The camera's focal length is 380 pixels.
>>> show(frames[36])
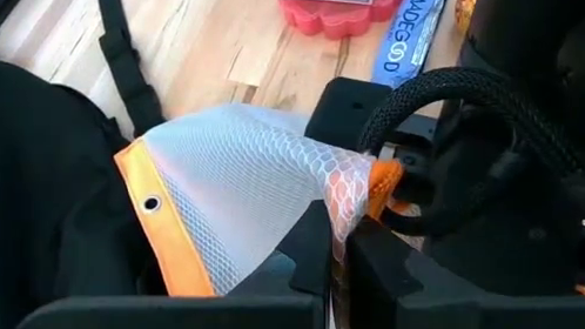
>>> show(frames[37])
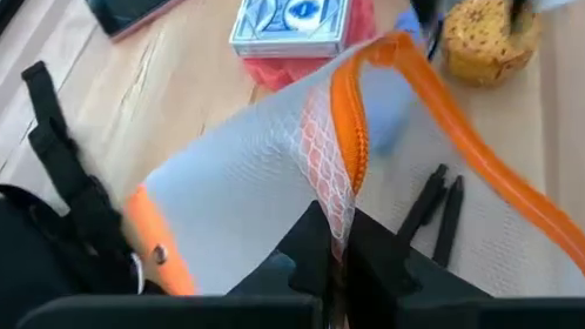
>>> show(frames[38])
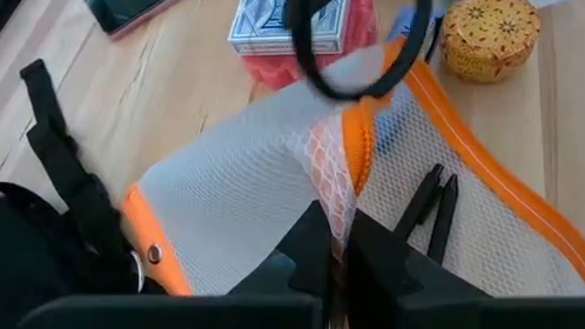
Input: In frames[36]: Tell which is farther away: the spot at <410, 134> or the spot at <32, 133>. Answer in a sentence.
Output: In terms of distance to the camera, between the spot at <410, 134> and the spot at <32, 133> the larger belongs to the spot at <32, 133>.
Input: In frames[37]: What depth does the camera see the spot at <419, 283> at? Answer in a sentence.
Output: The depth of the spot at <419, 283> is 6.1 centimeters.
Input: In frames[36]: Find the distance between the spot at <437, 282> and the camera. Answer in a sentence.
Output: Judging by eye, the spot at <437, 282> is 6.2 centimeters from the camera.
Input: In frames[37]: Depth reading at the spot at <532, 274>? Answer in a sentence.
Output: The distance from the camera to the spot at <532, 274> comes out to 22.1 centimeters.
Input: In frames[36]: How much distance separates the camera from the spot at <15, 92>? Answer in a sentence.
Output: The distance from the camera to the spot at <15, 92> comes out to 30.4 centimeters.
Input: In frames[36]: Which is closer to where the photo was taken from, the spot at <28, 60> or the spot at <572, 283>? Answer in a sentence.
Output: Comparing how far the spot at <28, 60> and the spot at <572, 283> are from the camera, the nearer is the spot at <572, 283>.
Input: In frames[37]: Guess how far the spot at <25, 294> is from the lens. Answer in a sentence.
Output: The distance from the camera to the spot at <25, 294> is 23.9 centimeters.
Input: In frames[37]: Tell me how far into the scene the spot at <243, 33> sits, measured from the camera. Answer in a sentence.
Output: The range from the camera to the spot at <243, 33> is 30.1 centimeters.
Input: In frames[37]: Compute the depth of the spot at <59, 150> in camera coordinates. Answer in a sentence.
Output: The estimated depth of the spot at <59, 150> from the camera is 33.6 centimeters.
